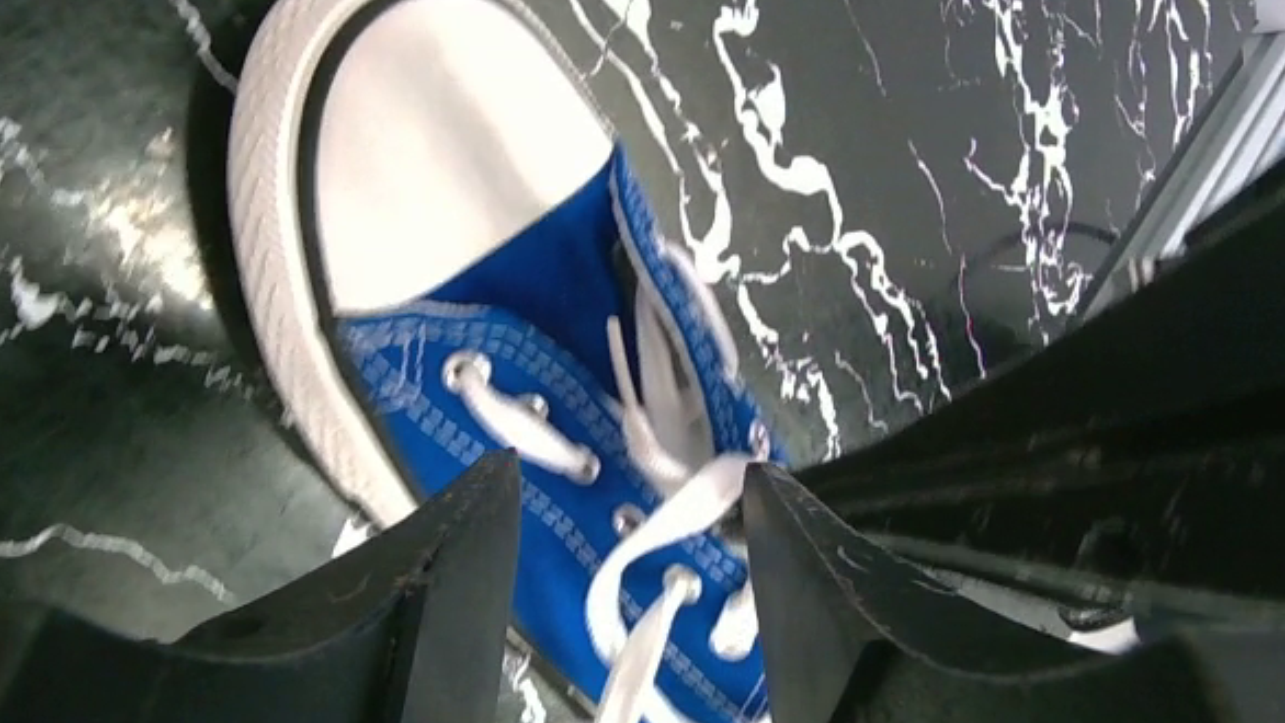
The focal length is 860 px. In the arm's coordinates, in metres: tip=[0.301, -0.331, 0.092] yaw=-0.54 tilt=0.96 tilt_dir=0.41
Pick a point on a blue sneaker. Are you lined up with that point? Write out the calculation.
Blue sneaker: pixel (465, 285)
Spot straight below the gripper: (527, 443)
Offset right in the picture ≈ -0.013 m
Offset up in the picture ≈ 0.032 m
Picture right, in the arm's axes = (cos(yaw), sin(yaw)) = (cos(-0.54), sin(-0.54)) = (0.858, -0.514)
Picture up, in the arm's axes = (-sin(yaw), cos(yaw)) = (0.514, 0.858)
Move = offset right × picture right + offset up × picture up = -0.013 × (0.858, -0.514) + 0.032 × (0.514, 0.858) = (0.005, 0.034) m
Goal = tip + move = (0.301, -0.331) + (0.005, 0.034) = (0.306, -0.297) m
Distance to move = √(0.005² + 0.034²) = 0.034 m
Lined up (within 0.02 m)? 0.034 ≥ 0.02, so no
